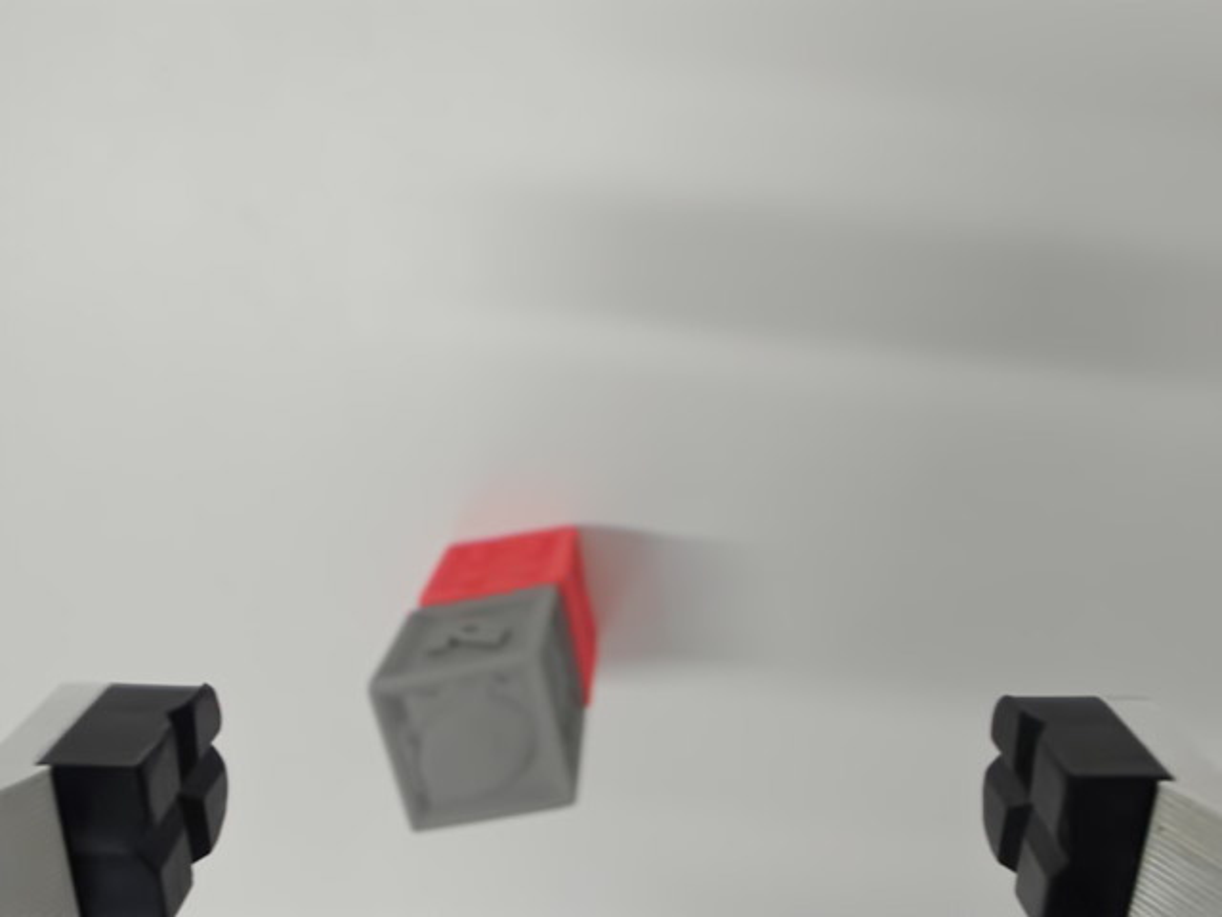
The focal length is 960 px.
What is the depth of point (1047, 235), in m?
0.355
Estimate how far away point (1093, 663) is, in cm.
40.2
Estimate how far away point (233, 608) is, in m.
0.405
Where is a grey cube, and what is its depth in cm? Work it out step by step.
Position in the image: (478, 688)
Endpoints: (460, 603), (497, 815)
Size in pixels = sqrt((497 - 460)^2 + (815 - 603)^2) = 215 px
Physical size ≈ 7.2 cm
Distance = focal length * physical size / size in pixels = 960 * 7.2 / 215 = 32.1 cm
